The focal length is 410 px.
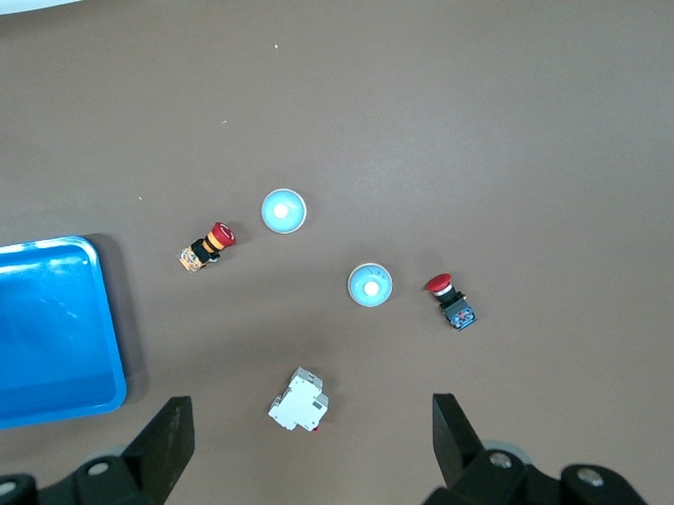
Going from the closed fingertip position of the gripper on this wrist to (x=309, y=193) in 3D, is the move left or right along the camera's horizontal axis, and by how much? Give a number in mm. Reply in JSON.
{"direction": "left", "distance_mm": 33}

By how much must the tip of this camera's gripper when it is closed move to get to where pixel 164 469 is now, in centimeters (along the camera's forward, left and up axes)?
(-3.9, 4.3, -0.7)

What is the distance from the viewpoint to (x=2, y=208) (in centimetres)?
59.4

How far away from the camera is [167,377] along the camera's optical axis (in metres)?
0.617

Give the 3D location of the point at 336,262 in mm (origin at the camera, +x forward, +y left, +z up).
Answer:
(597, 4, -12)

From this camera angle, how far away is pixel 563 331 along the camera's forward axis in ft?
1.973

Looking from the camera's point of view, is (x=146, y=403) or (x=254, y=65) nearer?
(x=254, y=65)

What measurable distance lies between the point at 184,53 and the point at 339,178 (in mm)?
280

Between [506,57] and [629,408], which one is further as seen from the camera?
[629,408]

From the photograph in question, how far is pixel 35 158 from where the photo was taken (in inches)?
23.09

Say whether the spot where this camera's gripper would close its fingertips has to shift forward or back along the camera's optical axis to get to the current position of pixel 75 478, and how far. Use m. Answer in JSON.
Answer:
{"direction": "back", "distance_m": 0.063}

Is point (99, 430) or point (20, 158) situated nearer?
point (20, 158)

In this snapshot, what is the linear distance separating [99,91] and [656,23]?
0.784 meters

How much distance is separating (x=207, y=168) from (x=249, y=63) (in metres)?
0.159

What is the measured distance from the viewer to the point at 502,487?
0.094 meters

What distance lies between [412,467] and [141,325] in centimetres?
46.6

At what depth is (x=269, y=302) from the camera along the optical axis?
604 millimetres

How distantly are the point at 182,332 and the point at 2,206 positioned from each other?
12.66 inches

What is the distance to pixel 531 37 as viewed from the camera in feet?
1.844

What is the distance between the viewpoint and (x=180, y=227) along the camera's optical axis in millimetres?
594

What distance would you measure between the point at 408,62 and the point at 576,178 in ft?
0.957

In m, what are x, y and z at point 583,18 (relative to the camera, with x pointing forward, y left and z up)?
(0.559, -0.338, 0.327)

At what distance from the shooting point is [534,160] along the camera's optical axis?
0.578m

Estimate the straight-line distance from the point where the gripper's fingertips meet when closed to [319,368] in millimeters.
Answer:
463

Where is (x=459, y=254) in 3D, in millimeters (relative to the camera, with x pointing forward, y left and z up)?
(593, -175, 0)
